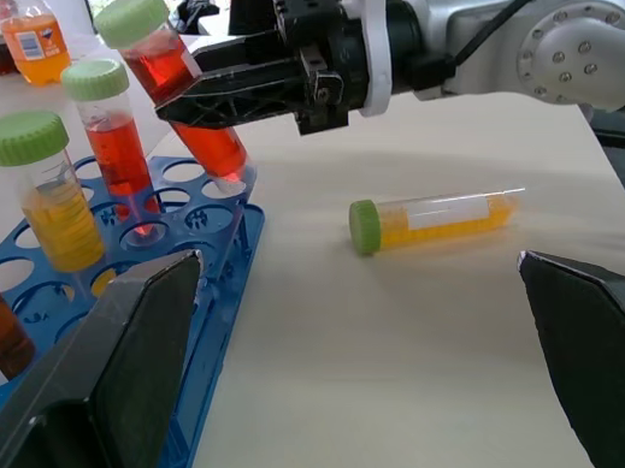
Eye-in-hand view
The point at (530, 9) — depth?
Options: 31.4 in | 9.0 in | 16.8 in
9.0 in
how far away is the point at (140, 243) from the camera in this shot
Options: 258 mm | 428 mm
258 mm
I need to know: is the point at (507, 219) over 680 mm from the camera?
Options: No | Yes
No
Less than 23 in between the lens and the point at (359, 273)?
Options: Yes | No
Yes
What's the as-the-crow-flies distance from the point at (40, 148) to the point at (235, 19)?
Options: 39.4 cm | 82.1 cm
82.1 cm
